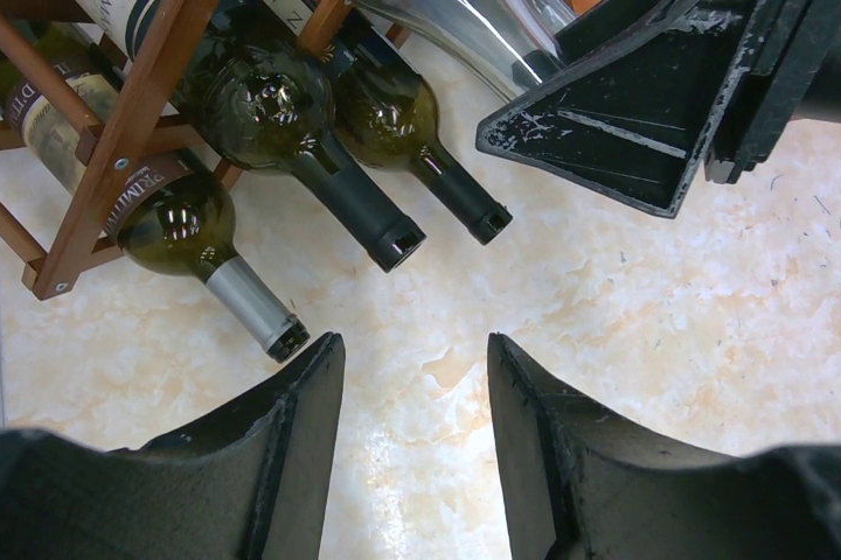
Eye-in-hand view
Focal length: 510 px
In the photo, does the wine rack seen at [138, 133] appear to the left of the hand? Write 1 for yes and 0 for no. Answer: 1
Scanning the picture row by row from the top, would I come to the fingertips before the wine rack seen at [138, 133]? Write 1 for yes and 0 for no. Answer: 0
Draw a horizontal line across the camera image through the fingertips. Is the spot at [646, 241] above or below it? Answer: Above
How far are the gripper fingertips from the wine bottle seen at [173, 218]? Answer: Approximately 21.8 centimeters
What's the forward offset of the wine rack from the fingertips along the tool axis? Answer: Approximately 12.8 centimeters
